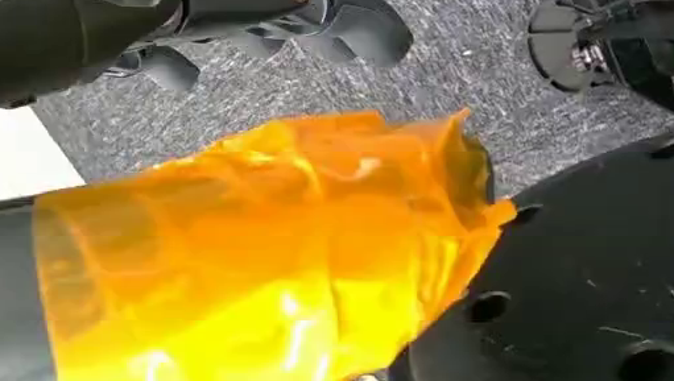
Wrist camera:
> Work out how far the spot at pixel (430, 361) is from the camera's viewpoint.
I'd estimate 11.7cm.
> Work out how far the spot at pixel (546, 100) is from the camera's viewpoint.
I'd estimate 61.2cm.
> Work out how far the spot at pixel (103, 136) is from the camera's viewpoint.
I'd estimate 92.4cm.
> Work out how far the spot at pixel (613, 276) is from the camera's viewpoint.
I'd estimate 10.9cm.
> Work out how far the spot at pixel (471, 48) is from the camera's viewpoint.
I'd estimate 61.7cm.
